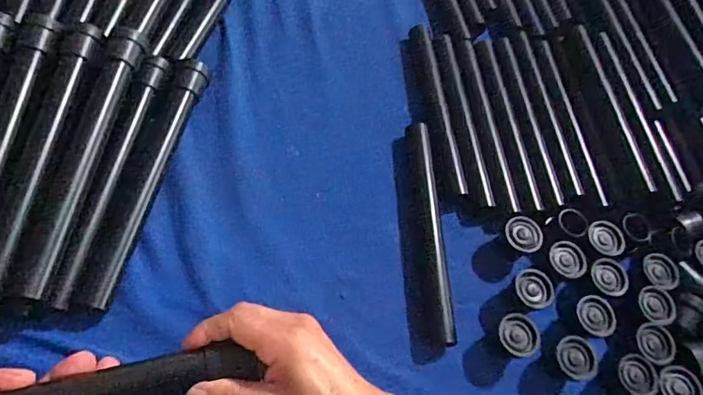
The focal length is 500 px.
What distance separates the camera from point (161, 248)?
0.420 m

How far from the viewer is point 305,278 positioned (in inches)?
17.29

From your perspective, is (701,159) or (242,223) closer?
(242,223)

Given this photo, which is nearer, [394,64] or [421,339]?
[421,339]

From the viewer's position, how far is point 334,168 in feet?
1.606

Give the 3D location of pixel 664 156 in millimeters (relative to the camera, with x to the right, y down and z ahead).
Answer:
(322, -42, 512)

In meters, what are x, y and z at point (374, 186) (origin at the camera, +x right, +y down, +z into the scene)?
(0.023, -0.010, 0.486)

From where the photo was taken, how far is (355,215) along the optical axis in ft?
1.548

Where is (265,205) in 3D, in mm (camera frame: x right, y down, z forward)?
(-80, 7, 460)

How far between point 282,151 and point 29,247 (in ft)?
0.735

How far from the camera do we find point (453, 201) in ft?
1.579

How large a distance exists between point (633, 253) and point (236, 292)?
361 mm

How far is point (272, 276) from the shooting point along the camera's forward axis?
0.433 meters

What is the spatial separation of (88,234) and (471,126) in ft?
1.209

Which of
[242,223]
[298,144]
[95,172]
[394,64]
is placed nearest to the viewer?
[95,172]

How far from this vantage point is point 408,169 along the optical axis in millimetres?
487

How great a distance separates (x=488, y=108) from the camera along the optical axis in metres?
0.530

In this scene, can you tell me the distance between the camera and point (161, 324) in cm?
39.2

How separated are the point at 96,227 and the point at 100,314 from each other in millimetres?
71

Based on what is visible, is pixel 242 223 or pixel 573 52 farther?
pixel 573 52

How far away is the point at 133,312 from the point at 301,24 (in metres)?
0.351

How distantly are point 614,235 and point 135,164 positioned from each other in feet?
1.442

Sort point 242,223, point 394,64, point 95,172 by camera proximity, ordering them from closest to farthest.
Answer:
point 95,172 → point 242,223 → point 394,64
